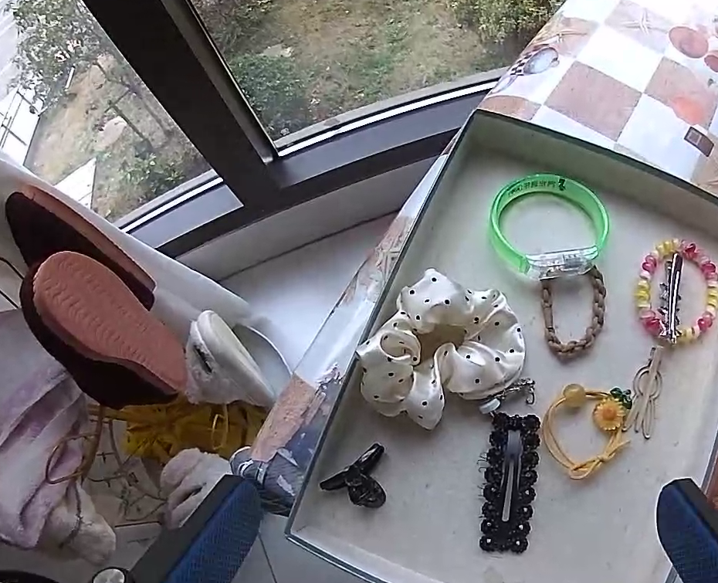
the surface at (89, 362) distance to camera:
39.9 centimetres
the surface at (299, 437) distance to camera:
29.4 centimetres
the surface at (590, 457) distance to camera:
24.0 centimetres
the surface at (520, 307) distance to camera:
28.0 centimetres
the surface at (174, 110) distance to camera:
59.2 centimetres
the surface at (684, 224) distance to camera:
27.6 centimetres
